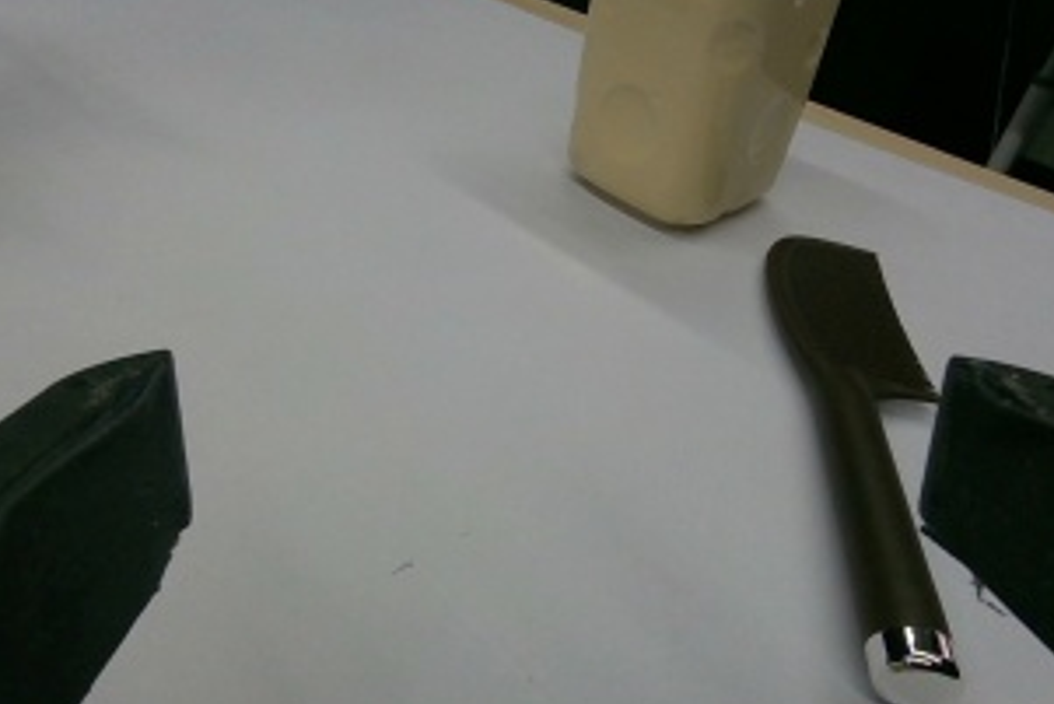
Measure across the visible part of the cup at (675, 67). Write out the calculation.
Real span ≈ 9.6 cm
Endpoints: (587, 46), (804, 100)
Span in pixels = √((804 − 587)² + (100 − 46)²) = 224 px
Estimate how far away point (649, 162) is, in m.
0.322
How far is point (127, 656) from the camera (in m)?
0.169
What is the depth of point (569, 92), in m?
0.458
